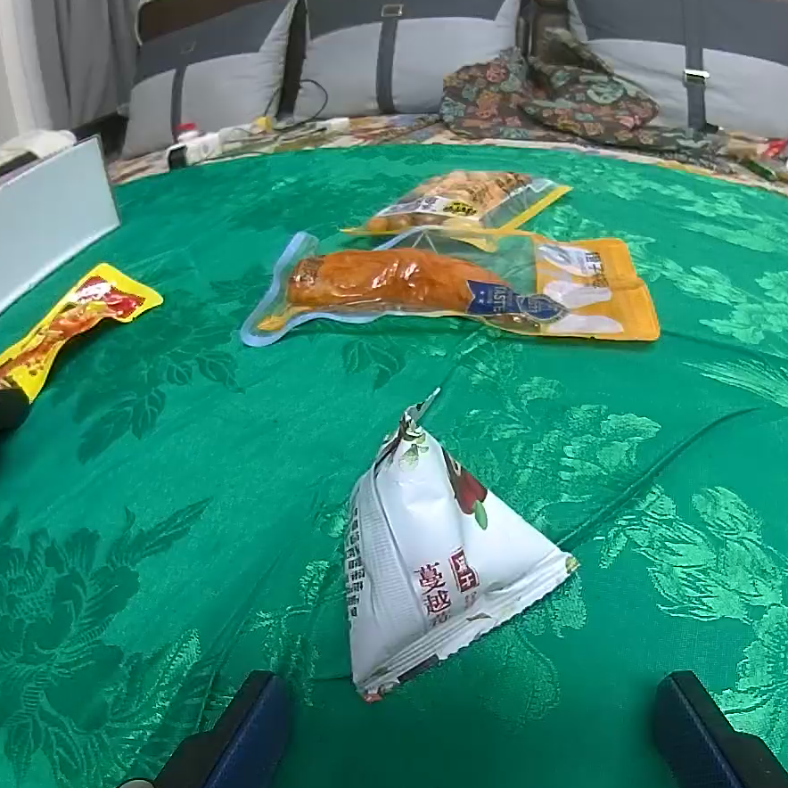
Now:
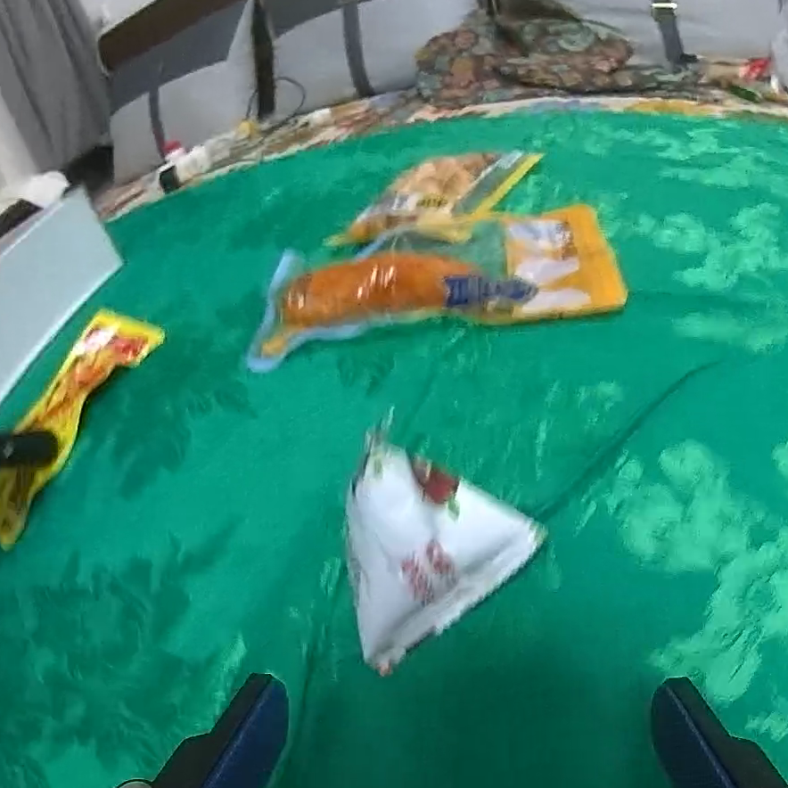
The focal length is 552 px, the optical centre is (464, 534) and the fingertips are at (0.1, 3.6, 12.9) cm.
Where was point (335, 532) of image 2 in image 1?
[323, 530]
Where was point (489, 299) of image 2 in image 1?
[515, 313]
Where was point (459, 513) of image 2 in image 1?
[487, 526]
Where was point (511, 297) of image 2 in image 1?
[538, 314]
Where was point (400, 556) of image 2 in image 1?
[419, 565]
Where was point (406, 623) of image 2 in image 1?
[408, 645]
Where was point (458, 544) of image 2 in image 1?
[484, 559]
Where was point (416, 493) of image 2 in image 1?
[449, 492]
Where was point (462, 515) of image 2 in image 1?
[490, 528]
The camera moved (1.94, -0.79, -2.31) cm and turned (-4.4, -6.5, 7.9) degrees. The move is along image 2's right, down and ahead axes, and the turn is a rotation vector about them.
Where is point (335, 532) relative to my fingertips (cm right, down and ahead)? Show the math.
Match in image 1: (323, 530)
Lens distortion: small
With the camera's turn undone = (323, 530) rotated by (4.4, 6.5, -7.9) degrees = (386, 503)
Disparity in x = 386 − 335 = 51 px
Pixels from centre = 386 − 464 = -78 px
Depth = (focal length × move right − pixels from centre × move ahead) / disparity = (552 × 1.94 − (-78) × (-2.31)) / 51 = (1070.88 − 180.18) / 51 = 890.7 / 51 = 17.5 cm
Right of the camera = (x − centre x) × depth / focal length = (335 − 464) × 17.5 / 552 = -4.1 cm
Down from the camera = (y − centre y) × depth / focal length = (532 − 534) × 17.5 / 552 = -0.1 cm
From the fingertips = (right, down, depth) − fingertips = (-4.1, -0.1, 17.5) − (0.1, 3.6, 12.9) = (-4.2, -3.7, 4.6) cm
Would the fingertips close on that exact spot? no
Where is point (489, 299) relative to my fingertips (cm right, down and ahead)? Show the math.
Match in image 1: (515, 313)
Lens distortion: small
With the camera's turn undone = (515, 313) rotated by (4.4, 6.5, -7.9) degrees = (546, 249)
Disparity in x = 546 − 489 = 57 px
Pixels from centre = 546 − 464 = 82 px
Depth = (focal length × move right − pixels from centre × move ahead) / disparity = (552 × 1.94 − 82 × (-2.31)) / 57 = (1070.88 − (-189.42)) / 57 = 1260.3 / 57 = 22.1 cm
Right of the camera ≈ 1.1 cm
Down from the camera ≈ -10.0 cm
From the fingertips = (right, down, depth) − fingertips = (1.1, -10.0, 22.1) − (0.1, 3.6, 12.9) = (1.0, -13.6, 9.2) cm
Would the fingertips close on that exact spot? no
